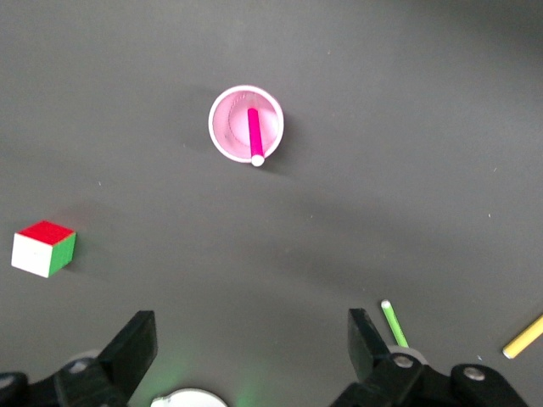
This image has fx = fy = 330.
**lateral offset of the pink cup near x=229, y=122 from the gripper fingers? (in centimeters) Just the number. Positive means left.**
+5.5

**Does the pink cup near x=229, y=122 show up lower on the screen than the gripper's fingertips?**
no

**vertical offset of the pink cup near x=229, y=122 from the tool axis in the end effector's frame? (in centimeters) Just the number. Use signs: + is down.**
-15.6

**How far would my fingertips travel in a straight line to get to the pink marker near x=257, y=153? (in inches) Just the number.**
10.1

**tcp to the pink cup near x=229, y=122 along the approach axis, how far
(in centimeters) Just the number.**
32.5

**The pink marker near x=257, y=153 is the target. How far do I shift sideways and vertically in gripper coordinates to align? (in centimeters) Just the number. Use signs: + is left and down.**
(+1.0, -10.6)

